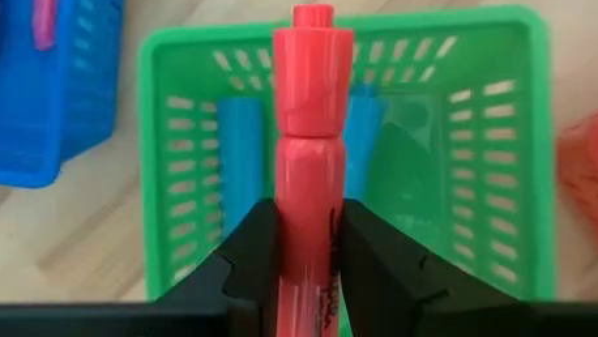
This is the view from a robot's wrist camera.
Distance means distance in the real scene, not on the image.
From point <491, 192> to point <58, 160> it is one hundred thirty-five millimetres.
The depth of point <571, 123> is one hundred sixty-nine millimetres.
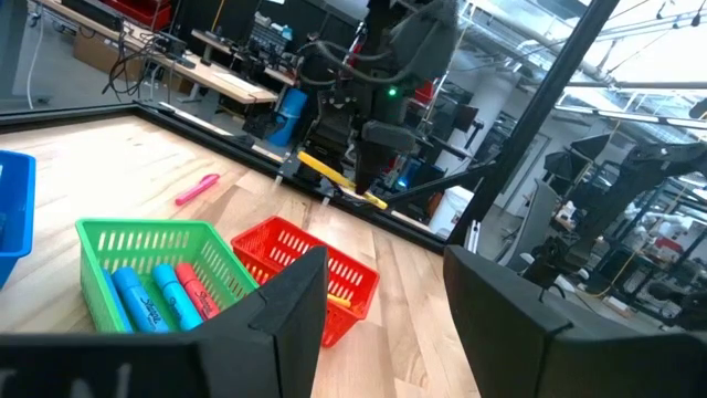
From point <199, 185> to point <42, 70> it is three thousand five hundred eighty-six millimetres.
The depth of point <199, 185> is five hundred forty-five millimetres.
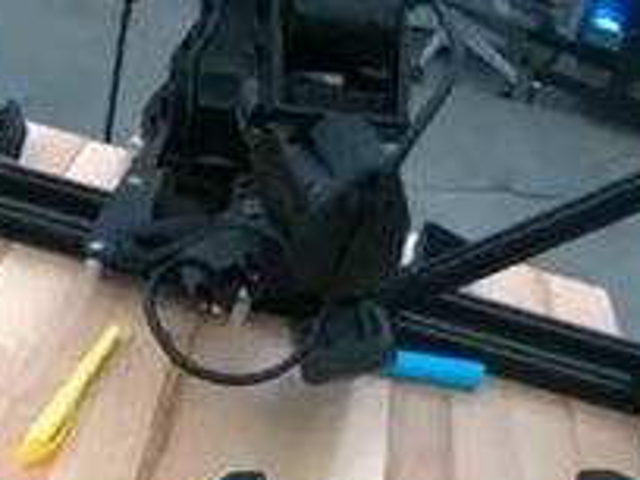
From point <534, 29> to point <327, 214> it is three thousand eight hundred sixty-three millimetres.
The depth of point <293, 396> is six hundred fifty-two millimetres.
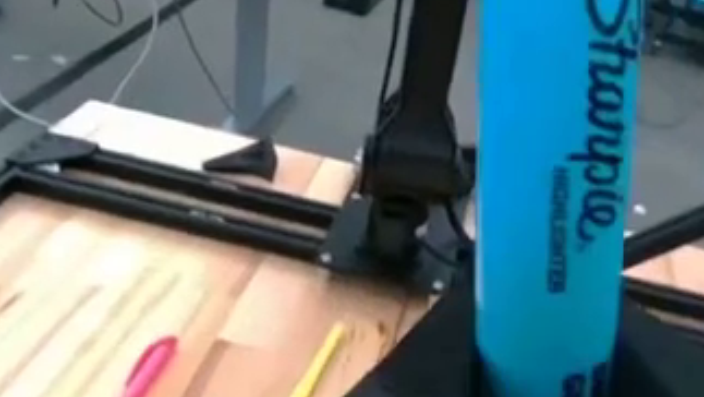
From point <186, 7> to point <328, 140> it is one thousand one hundred ninety-four millimetres.
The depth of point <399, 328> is six hundred thirty millimetres.
